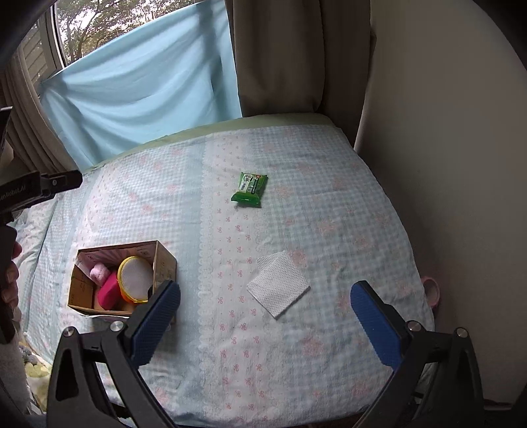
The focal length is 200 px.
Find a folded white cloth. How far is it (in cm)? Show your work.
Pixel: (279, 283)
Opposite edges: (255, 298), (294, 264)
Size in the image = sqrt((294 - 255)**2 + (298 - 264)**2) = 52 px
Actual size ~ 11.2 cm
Depth = focal length * actual size / size in the image = 200 * 11.2 / 52 = 43.1 cm
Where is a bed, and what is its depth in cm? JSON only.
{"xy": [329, 204], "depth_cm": 51.6}
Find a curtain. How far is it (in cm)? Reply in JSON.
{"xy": [280, 55], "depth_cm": 58.2}
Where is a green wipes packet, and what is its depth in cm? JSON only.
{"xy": [250, 189], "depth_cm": 53.0}
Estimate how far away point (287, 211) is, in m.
0.519
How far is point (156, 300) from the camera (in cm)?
8.7
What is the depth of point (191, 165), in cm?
65.8
